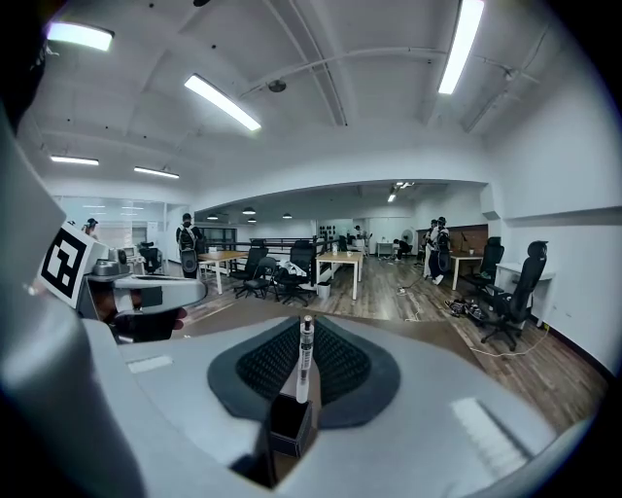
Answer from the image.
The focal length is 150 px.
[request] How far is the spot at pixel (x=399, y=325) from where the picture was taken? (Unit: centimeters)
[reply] About 60.7 cm.
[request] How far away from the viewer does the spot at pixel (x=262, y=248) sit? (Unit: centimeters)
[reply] About 331.0 cm.
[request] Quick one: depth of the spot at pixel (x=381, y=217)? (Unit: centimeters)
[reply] About 521.3 cm.
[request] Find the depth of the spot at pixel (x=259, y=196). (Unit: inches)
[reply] About 139.7 in.
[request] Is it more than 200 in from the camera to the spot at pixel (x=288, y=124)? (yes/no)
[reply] No.
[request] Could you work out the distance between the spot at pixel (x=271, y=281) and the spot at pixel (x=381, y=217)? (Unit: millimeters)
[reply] About 4711 mm.
